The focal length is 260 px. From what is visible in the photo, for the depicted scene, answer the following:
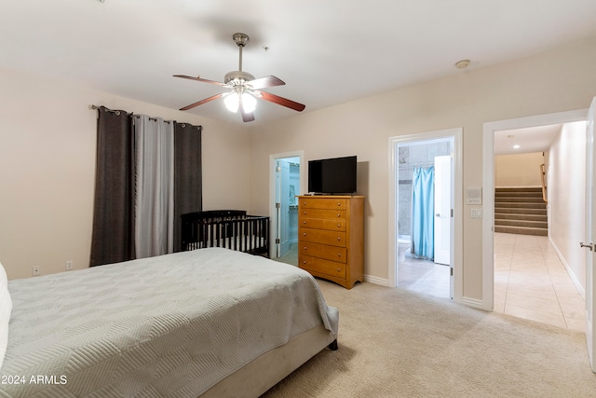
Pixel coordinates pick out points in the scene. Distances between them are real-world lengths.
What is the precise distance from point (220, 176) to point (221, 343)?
3.90 metres

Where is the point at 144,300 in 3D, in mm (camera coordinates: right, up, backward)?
(-862, -571, -1473)

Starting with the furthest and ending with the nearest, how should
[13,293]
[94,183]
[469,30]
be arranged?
1. [94,183]
2. [469,30]
3. [13,293]

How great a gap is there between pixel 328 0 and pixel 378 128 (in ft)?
6.57

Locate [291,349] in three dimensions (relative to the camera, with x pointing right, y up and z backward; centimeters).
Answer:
(-4, -100, -174)

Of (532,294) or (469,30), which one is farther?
(532,294)

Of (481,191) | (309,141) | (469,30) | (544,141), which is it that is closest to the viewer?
(469,30)

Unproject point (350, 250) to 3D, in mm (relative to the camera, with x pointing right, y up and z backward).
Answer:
(690, -671, -3432)

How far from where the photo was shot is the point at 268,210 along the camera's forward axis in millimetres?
5086

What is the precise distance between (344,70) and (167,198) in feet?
10.4

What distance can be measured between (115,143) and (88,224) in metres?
1.14

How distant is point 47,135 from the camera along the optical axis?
3.16m

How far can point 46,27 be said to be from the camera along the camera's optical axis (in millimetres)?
2176

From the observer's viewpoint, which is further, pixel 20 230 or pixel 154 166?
pixel 154 166

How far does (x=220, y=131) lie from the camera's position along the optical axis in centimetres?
492

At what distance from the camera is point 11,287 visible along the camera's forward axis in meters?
1.66

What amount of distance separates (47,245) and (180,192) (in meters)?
1.71

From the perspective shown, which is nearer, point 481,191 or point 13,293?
point 13,293

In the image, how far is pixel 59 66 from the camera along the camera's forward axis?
2857mm

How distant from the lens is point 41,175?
123 inches

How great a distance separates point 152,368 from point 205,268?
0.98 metres

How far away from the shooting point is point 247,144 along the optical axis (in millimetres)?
5418

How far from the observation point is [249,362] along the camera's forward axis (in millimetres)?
1472
